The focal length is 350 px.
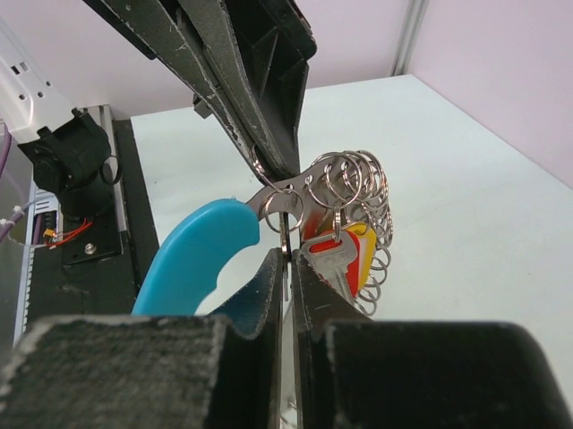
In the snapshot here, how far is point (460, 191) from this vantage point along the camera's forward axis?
600mm

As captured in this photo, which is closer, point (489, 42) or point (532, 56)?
point (532, 56)

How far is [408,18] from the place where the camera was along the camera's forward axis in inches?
33.83

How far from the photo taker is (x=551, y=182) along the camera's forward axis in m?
0.635

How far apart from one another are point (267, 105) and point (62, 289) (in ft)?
1.321

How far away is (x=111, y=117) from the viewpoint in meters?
0.698

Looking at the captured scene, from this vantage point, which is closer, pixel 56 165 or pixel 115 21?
pixel 115 21

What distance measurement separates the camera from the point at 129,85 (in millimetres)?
709

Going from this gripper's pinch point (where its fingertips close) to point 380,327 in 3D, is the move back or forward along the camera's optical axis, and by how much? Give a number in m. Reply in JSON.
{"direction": "back", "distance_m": 0.115}

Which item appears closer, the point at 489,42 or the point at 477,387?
the point at 477,387

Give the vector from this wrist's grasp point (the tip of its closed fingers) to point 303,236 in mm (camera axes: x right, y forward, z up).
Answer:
(7, 3, 8)

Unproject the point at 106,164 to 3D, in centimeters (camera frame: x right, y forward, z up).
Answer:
(-26.8, 50.8, 7.8)

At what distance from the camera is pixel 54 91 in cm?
39.6

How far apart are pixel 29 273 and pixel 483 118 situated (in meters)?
0.872

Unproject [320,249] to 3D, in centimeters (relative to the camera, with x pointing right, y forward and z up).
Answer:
(1.3, 15.5, -1.5)

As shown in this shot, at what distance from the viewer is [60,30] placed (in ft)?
1.977

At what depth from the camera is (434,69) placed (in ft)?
2.809

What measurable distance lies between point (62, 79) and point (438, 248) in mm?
728

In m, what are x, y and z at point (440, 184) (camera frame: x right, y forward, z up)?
(0.262, 0.611, 0.057)

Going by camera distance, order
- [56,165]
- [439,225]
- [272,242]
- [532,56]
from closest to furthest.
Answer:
[56,165] → [272,242] → [439,225] → [532,56]

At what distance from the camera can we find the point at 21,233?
1.571 feet

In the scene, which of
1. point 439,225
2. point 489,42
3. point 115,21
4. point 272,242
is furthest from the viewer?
point 489,42

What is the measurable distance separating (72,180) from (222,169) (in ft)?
0.770

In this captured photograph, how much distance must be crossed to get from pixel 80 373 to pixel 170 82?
802 mm

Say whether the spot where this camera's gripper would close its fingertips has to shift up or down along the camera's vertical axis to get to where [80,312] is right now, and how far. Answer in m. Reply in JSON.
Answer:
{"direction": "down", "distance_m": 0.093}

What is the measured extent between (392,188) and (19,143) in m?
0.522

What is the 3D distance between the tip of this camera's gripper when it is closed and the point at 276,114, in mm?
62
